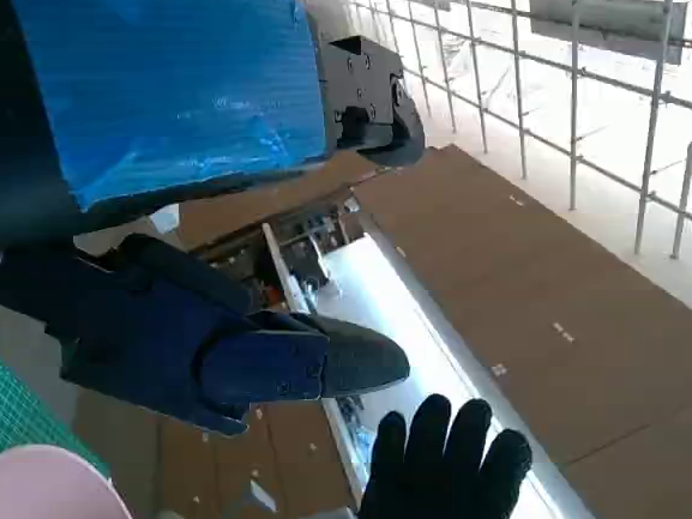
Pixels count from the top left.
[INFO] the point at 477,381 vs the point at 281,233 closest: the point at 477,381
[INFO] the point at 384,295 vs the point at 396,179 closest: the point at 384,295
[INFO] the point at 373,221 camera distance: 3.37 meters
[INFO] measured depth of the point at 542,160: 3.53 meters
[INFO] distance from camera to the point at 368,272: 3.21 meters
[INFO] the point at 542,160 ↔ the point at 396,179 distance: 1.10 meters
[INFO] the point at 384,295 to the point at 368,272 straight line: 0.28 meters
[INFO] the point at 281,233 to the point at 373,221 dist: 0.78 meters
